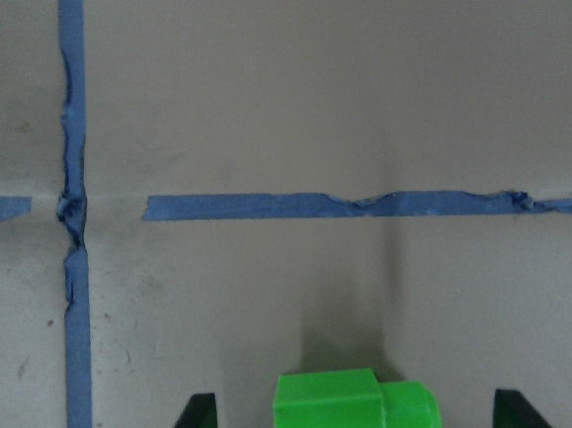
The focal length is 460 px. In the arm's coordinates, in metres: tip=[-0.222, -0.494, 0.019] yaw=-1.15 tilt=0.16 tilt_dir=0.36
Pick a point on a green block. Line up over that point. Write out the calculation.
Green block: at (341, 422)
Where the gripper would land: (352, 402)
Gap right in the image ≈ -0.004 m
Gap up in the image ≈ -0.005 m
Image right, in the arm's axes = (cos(yaw), sin(yaw)) = (cos(-1.15), sin(-1.15)) = (0.408, -0.913)
Image up, in the arm's axes = (-sin(yaw), cos(yaw)) = (0.913, 0.408)
Move = gap right × image right + gap up × image up = -0.004 × (0.408, -0.913) + (-0.005) × (0.913, 0.408) = (-0.006, 0.002) m
Goal = tip + move = (-0.222, -0.494) + (-0.006, 0.002) = (-0.228, -0.492) m
Distance to move = √((-0.006)² + 0.002²) = 0.006 m
Already lined up (within 0.02 m)? 0.006 < 0.02, so yes
